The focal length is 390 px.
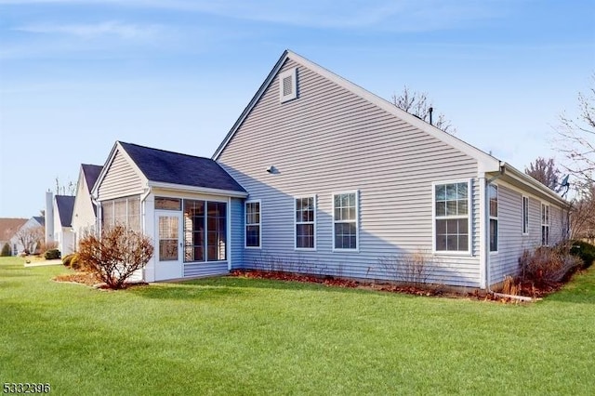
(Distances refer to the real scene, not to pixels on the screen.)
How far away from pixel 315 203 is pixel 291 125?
117 inches

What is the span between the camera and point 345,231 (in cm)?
1213

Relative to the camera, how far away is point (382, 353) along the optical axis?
5.04 m

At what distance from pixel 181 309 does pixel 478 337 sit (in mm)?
5444

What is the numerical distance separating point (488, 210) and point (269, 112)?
832cm

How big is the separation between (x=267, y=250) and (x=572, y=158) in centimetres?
1244

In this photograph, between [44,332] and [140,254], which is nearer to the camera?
[44,332]

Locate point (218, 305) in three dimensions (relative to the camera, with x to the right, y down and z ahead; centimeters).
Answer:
(-167, 225, 825)

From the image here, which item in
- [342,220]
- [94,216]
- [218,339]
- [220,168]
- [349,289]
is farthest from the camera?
[94,216]

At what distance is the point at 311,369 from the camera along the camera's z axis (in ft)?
14.8

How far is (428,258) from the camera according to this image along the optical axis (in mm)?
10289

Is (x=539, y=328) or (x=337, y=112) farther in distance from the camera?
(x=337, y=112)

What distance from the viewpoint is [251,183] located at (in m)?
14.9

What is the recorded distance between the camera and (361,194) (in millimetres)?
11797

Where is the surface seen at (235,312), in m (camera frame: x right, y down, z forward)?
(-1.18, 2.19, 7.49)

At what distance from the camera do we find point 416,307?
7902mm

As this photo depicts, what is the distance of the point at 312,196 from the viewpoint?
12969 mm

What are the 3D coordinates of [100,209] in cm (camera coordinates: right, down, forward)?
(-738, 44, 1474)

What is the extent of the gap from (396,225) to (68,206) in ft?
101

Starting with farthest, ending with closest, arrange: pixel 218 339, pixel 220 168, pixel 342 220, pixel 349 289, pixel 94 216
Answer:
pixel 94 216 → pixel 220 168 → pixel 342 220 → pixel 349 289 → pixel 218 339

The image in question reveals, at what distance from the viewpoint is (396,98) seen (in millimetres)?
26859

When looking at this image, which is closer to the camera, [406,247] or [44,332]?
[44,332]

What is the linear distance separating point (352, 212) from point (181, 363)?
7.98 metres
